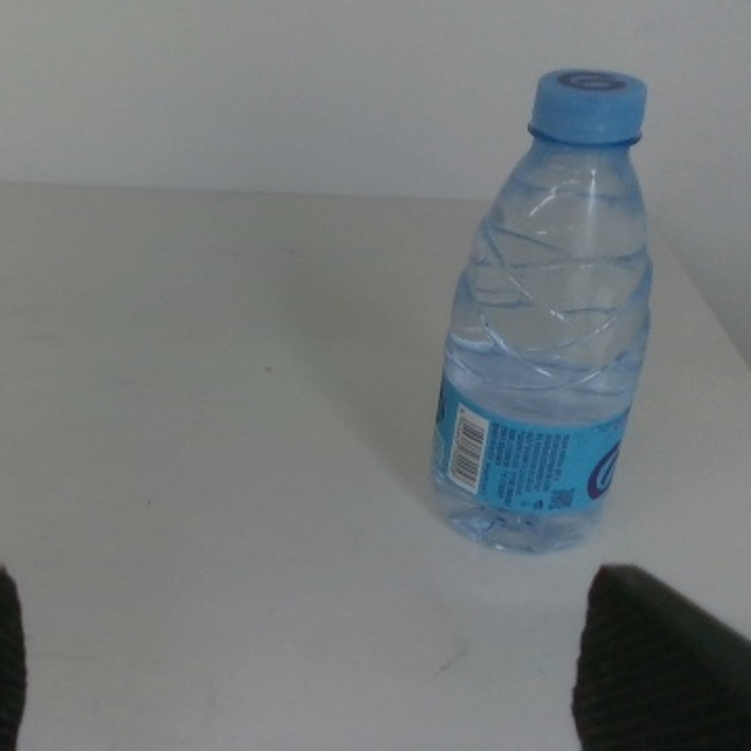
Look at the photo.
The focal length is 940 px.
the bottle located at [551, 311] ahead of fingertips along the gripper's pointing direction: 18.3 cm.
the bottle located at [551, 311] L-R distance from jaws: Right by 8.5 cm.
